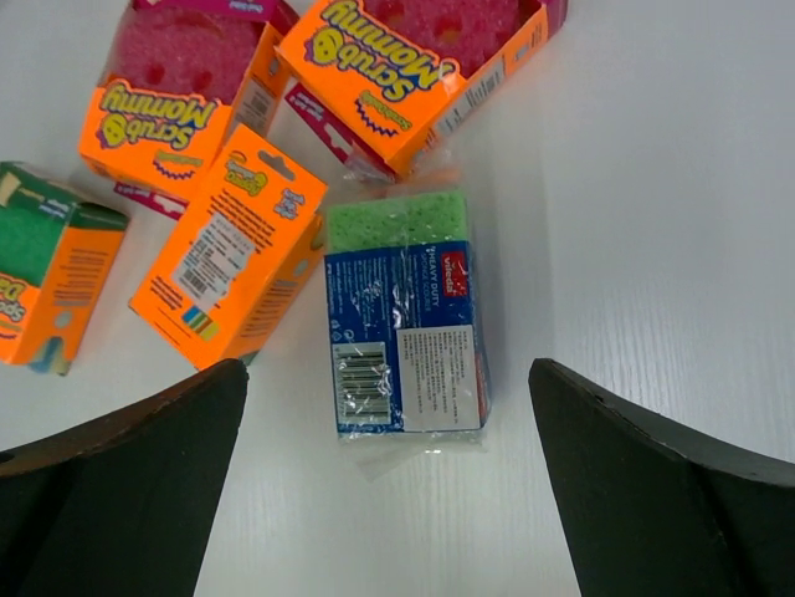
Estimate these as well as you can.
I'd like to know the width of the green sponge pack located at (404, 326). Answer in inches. 2.9 inches
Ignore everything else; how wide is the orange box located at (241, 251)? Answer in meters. 0.080 meters
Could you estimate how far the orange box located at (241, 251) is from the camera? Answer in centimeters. 27.7 centimeters
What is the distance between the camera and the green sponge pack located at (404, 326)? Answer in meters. 0.236 meters
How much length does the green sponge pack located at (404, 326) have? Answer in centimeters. 11.5 centimeters
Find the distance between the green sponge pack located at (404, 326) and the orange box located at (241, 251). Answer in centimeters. 10.9 centimeters
